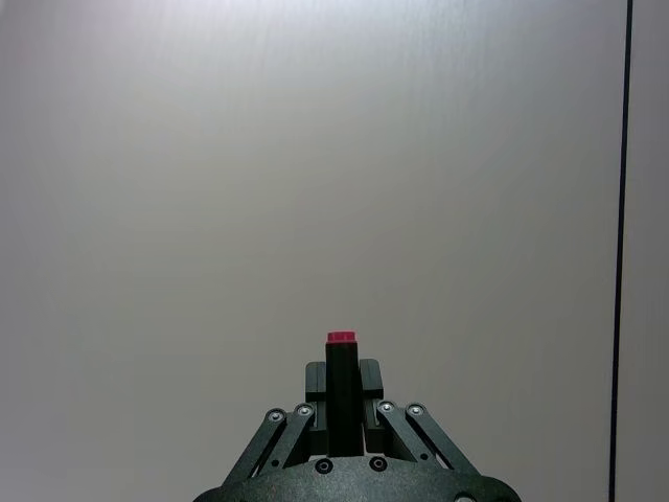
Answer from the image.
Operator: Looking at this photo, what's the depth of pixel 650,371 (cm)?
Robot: 32.2 centimetres
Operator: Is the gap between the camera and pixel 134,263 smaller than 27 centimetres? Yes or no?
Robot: No
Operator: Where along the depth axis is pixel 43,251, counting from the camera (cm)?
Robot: 57.6 centimetres
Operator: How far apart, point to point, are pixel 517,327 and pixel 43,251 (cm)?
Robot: 61.5 centimetres
